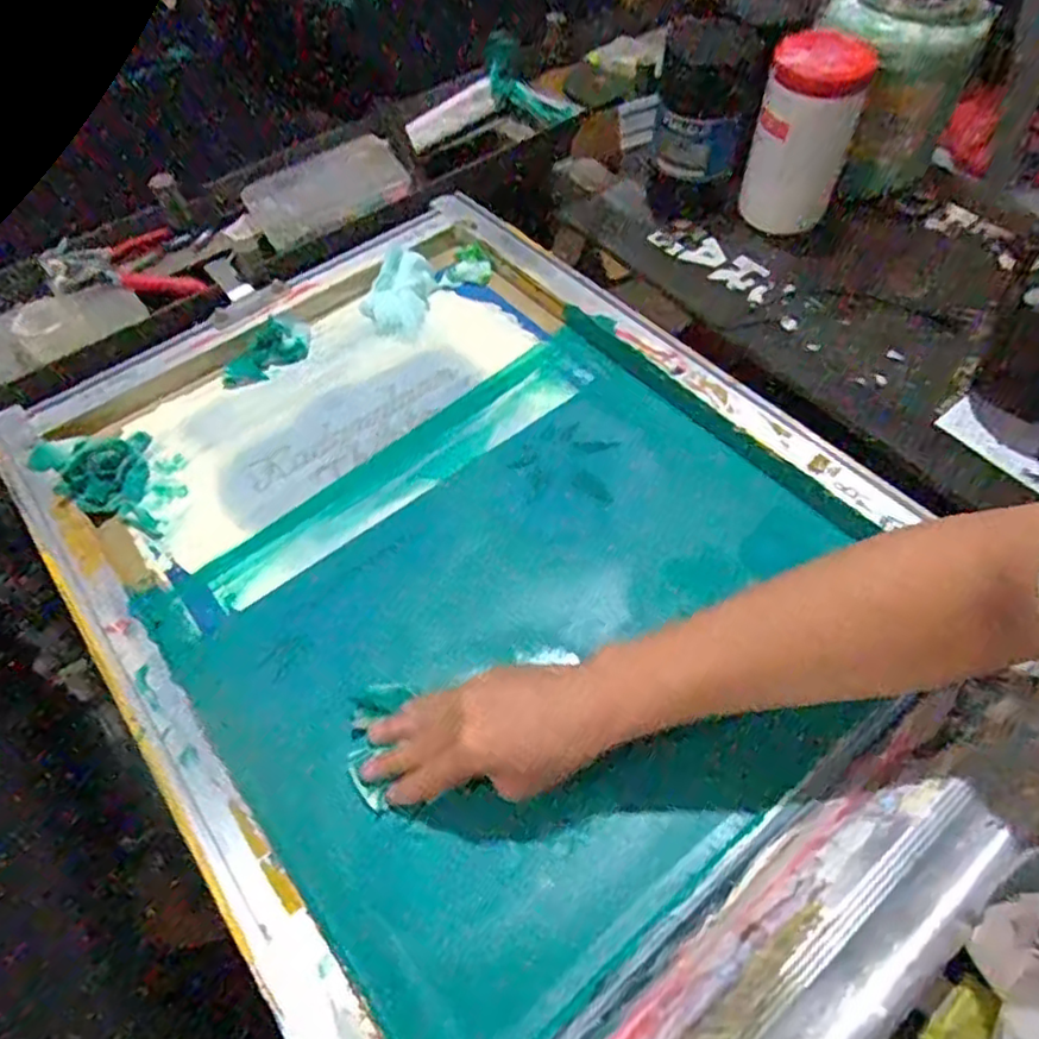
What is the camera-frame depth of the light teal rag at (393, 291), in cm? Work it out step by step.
Opposite edges: (421, 254), (381, 333)
Physical span across the view ~ 8.9 cm
Span in pixels = sqrt((421 - 381)**2 + (333 - 254)**2) = 89 px
Focal length ~ 750 px
Distance = focal length * physical span / span in pixels = 750 * 8.9 / 89 = 75.0 cm
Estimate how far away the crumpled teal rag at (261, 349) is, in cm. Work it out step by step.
Opposite edges: (222, 374), (308, 327)
Physical span across the view ~ 9.5 cm
Span in pixels = sqrt((308 - 222)**2 + (374 - 327)**2) = 98 px
Distance = focal length * physical span / span in pixels = 750 * 9.5 / 98 = 72.7 cm
